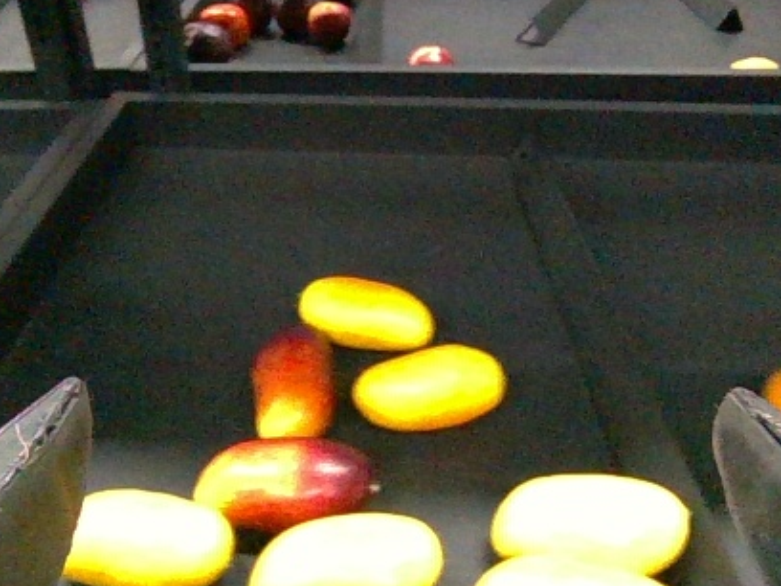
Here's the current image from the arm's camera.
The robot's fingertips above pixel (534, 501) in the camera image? yes
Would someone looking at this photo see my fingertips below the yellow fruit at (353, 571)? no
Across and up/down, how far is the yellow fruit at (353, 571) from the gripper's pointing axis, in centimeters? left by 0.1 centimeters / down by 30.9 centimeters
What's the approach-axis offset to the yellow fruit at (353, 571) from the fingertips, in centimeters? 20.4 centimeters
